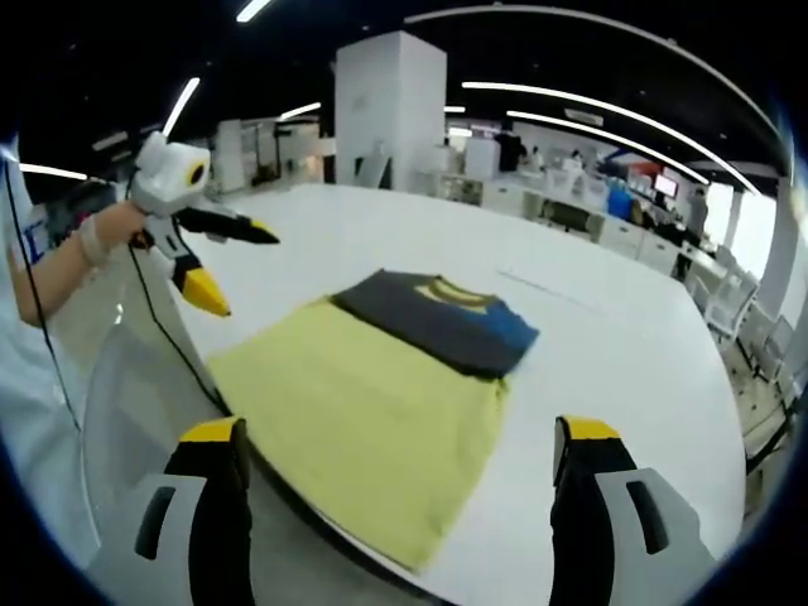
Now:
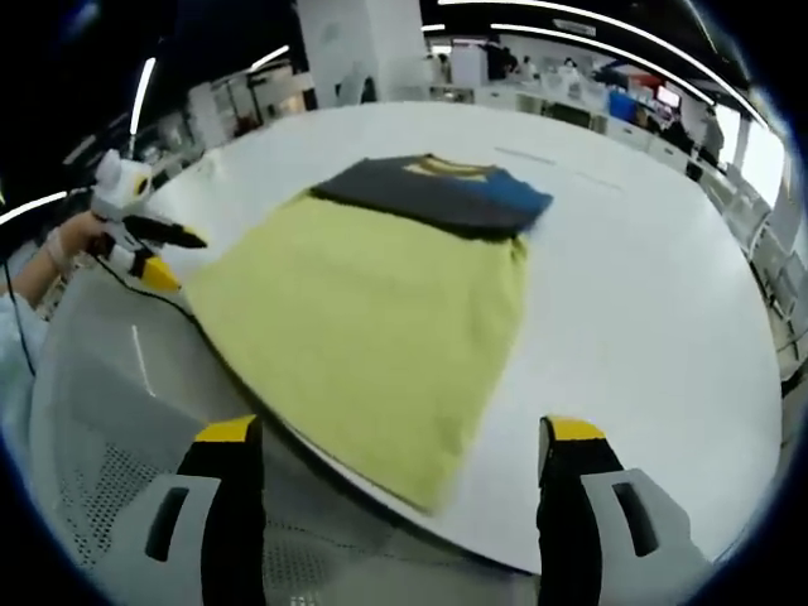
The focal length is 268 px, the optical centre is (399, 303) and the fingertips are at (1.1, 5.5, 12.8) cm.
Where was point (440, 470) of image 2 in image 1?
[424, 543]
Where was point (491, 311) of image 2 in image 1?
[474, 440]
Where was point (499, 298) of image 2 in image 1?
[481, 430]
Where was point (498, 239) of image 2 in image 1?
[487, 378]
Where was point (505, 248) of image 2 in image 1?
[492, 386]
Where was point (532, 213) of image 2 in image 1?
[519, 352]
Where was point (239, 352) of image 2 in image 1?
[263, 435]
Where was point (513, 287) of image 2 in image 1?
[494, 420]
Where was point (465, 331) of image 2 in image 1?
[451, 452]
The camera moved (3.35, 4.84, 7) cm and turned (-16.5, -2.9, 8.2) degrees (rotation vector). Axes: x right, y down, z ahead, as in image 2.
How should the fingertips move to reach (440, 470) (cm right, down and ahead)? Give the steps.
Match in image 1: (424, 543)
Lens distortion: too large to triangulate
Estimated depth ≈ 13.4 cm
Right of the camera ≈ 2.4 cm
Down from the camera ≈ 9.8 cm
From the fingertips = (right, down, depth) − fingertips = (2.4, 9.8, 13.4) − (1.1, 5.5, 12.8) = (1.3, 4.3, 0.6) cm
Between the fingers? no
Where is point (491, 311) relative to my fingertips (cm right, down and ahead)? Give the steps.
Match in image 1: (474, 440)
Lens distortion: too large to triangulate
Estimated depth ≈ 20.4 cm
Right of the camera ≈ 7.4 cm
Down from the camera ≈ 0.6 cm
From the fingertips = (right, down, depth) − fingertips = (7.4, 0.6, 20.4) − (1.1, 5.5, 12.8) = (6.3, -4.9, 7.6) cm
Between the fingers? no
